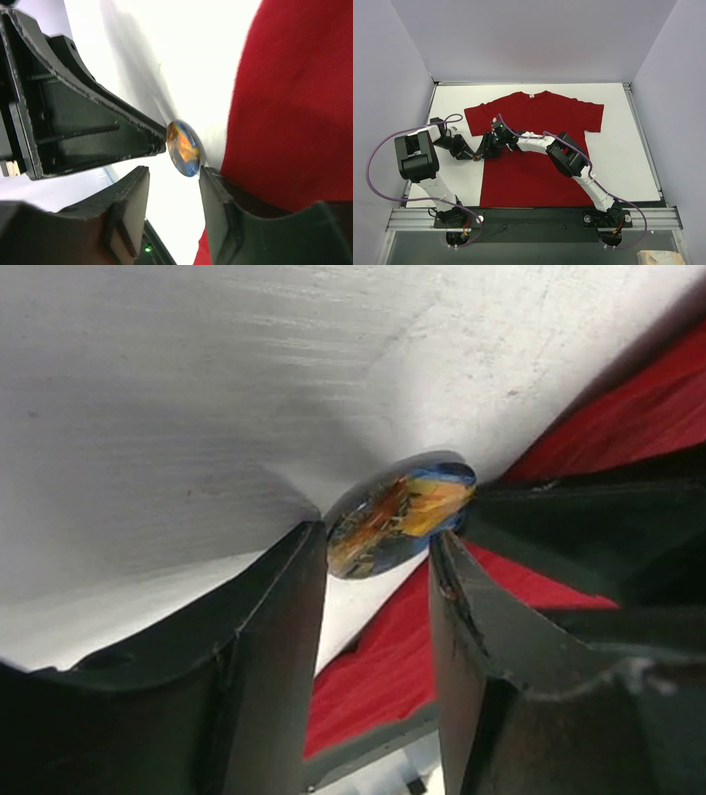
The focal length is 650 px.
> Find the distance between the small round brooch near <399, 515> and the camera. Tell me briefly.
Close to 15.8 cm.
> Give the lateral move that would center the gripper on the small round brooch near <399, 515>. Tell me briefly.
0.6 cm to the right.
